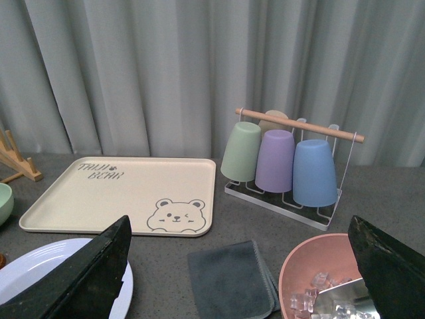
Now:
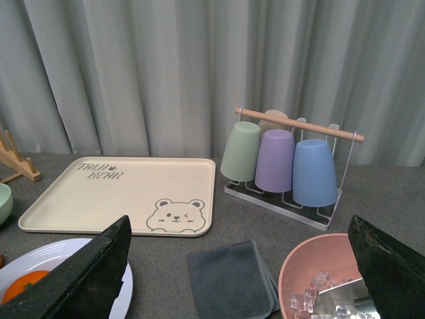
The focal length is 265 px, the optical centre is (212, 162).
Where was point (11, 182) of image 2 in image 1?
[12, 182]
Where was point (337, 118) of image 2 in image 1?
[337, 119]
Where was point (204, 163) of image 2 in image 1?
[205, 163]
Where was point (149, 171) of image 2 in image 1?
[149, 171]
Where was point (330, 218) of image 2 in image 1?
[330, 218]
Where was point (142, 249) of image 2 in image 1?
[142, 249]
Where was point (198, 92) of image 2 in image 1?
[199, 92]
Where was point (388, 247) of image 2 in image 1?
on the gripper
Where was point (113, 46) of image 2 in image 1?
[113, 47]
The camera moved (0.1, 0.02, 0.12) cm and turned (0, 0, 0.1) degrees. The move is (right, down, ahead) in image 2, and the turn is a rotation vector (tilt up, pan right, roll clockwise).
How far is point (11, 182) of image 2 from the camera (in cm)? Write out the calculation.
Same point in image 1: (12, 182)
Lens distortion: small
Corrected for the turn = (12, 182) rotated by (0, 0, -0.1) degrees = (12, 182)
Shift in x = 12 − 11 = 1 px, too small to triangulate
Estimated depth ≈ 65.7 cm
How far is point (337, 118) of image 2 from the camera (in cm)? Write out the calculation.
Same point in image 1: (337, 119)
Lens distortion: small
Corrected for the turn = (337, 119) rotated by (0, 0, -0.1) degrees = (337, 119)
Shift in y = 119 − 118 = 1 px, too small to triangulate
Estimated depth ≈ 67.8 cm
